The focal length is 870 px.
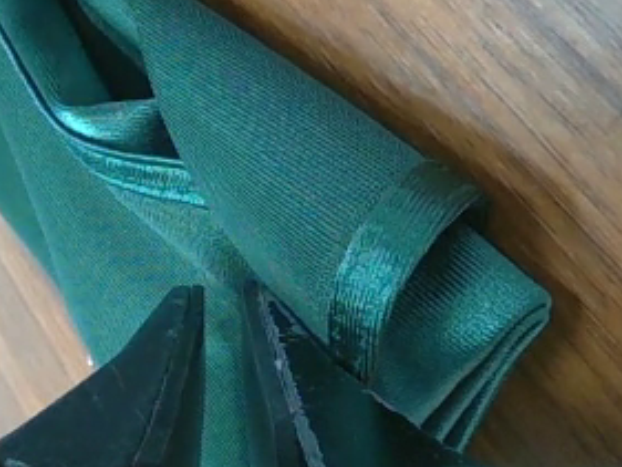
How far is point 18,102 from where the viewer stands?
0.545 ft

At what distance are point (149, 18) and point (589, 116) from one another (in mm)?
70

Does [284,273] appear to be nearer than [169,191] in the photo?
Yes

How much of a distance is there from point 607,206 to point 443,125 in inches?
0.93

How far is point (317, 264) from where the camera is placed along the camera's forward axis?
113 millimetres

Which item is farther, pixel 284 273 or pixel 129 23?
pixel 129 23

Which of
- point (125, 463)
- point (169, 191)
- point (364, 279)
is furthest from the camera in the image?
point (169, 191)

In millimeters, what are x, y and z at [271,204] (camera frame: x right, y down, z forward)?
(-6, -4, 118)

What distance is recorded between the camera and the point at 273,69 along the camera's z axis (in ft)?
0.404

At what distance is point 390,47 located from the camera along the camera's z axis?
0.382 ft

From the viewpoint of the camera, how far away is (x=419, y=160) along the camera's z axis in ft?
0.364

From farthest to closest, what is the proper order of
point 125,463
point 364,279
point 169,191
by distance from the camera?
1. point 169,191
2. point 364,279
3. point 125,463

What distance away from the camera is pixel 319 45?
0.413ft

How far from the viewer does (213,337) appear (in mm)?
149

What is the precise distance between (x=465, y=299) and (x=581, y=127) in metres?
0.025

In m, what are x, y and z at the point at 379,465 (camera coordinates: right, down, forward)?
(0.006, 0.020, 0.076)

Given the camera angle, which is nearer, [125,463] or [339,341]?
[125,463]

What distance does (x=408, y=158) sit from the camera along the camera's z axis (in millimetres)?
111

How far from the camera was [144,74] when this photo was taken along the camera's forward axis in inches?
5.80

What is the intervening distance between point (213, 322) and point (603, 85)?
7.7cm

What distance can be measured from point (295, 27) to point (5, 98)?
7.2 centimetres

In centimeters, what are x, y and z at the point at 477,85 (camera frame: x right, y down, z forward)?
(2.0, -1.8, 10.9)

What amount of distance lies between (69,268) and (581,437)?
0.100m
